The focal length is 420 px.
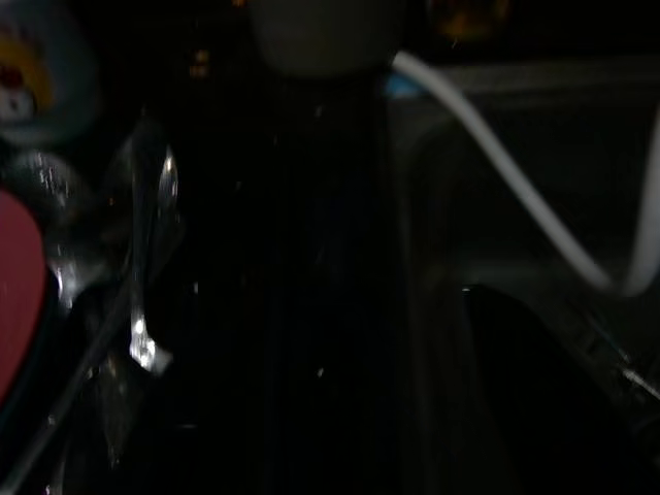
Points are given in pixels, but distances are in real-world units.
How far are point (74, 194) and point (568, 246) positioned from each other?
0.940ft

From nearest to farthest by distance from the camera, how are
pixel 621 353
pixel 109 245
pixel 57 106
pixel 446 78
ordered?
pixel 109 245 → pixel 57 106 → pixel 446 78 → pixel 621 353

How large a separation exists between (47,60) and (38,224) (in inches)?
4.00

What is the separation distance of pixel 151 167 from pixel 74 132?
87 millimetres

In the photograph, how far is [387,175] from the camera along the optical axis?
24.2 centimetres

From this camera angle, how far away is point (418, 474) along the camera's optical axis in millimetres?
141

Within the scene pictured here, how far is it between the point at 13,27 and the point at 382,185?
20.0 cm

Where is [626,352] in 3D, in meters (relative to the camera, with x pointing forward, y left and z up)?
(0.374, -0.264, -0.097)

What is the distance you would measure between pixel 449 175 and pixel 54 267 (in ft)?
0.81

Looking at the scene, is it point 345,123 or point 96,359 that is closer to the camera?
point 96,359

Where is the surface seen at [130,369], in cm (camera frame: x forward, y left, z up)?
(14.6, 7.1, -4.4)

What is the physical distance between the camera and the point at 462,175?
0.31m

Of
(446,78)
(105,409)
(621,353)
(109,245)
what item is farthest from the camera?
(621,353)

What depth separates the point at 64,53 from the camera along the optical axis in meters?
0.23

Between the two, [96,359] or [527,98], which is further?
[527,98]

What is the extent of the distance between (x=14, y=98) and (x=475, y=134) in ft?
0.91

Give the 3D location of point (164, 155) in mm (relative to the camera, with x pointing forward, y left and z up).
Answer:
(205, 83, 44)

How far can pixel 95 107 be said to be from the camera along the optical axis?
25.5 cm

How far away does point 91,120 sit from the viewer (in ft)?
0.83

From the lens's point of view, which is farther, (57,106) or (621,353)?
(621,353)

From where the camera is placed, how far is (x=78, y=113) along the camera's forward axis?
0.24m

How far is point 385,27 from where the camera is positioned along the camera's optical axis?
26.8cm

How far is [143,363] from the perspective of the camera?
0.15 metres
